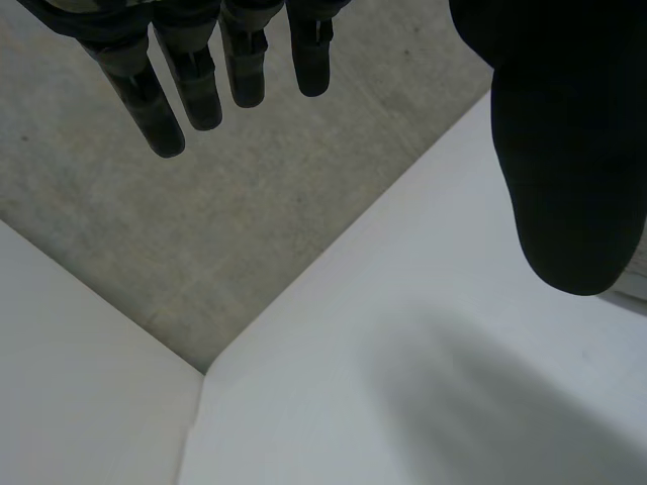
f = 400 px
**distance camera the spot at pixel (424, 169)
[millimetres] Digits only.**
658

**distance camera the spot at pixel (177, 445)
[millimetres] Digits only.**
537

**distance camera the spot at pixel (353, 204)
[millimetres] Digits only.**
721

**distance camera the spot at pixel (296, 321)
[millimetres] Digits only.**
598

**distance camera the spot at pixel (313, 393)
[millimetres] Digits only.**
434

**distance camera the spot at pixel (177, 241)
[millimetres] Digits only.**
683

